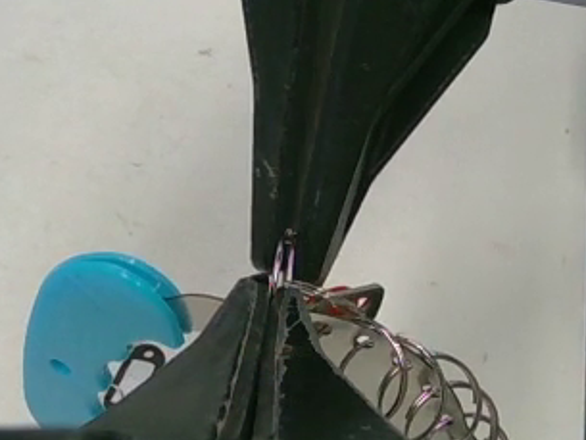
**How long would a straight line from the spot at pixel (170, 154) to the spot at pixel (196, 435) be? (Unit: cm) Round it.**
48 cm

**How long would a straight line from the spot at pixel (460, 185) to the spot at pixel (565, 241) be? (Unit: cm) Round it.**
8 cm

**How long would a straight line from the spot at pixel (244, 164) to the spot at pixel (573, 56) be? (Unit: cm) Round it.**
31 cm

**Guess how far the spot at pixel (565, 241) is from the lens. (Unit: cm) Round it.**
50 cm

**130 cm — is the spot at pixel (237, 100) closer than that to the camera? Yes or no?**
Yes

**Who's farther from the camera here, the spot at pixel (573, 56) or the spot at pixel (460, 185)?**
The spot at pixel (573, 56)

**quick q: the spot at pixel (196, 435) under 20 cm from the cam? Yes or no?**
Yes

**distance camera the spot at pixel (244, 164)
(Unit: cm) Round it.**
54 cm

